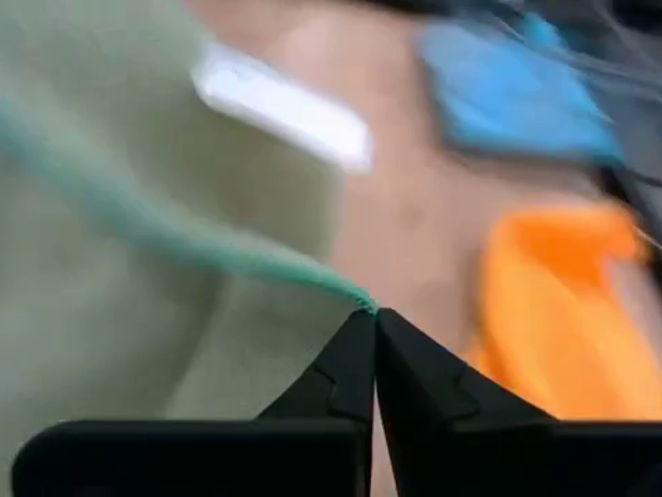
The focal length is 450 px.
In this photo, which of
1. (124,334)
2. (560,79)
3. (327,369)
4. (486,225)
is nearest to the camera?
(327,369)

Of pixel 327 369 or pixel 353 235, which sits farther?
pixel 353 235

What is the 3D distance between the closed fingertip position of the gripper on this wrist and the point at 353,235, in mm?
177

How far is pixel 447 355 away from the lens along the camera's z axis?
7.9 cm

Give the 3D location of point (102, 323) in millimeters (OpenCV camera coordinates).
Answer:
(-103, 34, 200)

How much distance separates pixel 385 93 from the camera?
0.400 m

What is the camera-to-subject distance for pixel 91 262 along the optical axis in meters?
0.212

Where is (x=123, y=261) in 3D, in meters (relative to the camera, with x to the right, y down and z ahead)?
(-0.101, 0.006, 0.216)

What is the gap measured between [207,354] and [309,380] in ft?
0.496

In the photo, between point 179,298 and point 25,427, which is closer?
point 25,427

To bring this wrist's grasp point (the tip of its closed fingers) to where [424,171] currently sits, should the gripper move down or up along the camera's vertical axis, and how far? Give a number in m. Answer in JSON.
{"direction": "up", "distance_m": 0.077}

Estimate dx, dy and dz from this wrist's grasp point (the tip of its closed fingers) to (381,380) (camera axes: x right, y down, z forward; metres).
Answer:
(0.000, 0.007, -0.019)

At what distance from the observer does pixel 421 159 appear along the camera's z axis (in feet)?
1.152

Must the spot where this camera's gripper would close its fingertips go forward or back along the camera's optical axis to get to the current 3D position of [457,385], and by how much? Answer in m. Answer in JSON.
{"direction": "back", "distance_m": 0.042}

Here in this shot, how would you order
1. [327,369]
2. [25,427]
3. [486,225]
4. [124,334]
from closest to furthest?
[327,369] < [25,427] < [124,334] < [486,225]

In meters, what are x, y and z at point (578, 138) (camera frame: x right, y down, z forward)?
(0.207, -0.092, 0.373)

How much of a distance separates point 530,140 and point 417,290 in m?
0.187

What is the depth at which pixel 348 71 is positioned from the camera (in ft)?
1.338

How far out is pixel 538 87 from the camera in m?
0.418

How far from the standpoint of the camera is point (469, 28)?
47.3cm

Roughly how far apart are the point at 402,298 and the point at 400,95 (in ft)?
0.718

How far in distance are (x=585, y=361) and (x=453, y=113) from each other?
0.222m

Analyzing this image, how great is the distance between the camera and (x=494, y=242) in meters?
0.281

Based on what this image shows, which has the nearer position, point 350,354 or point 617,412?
point 350,354

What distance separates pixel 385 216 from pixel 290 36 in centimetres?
22.8

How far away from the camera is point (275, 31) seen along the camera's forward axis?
1.380 feet

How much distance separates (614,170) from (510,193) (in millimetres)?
105
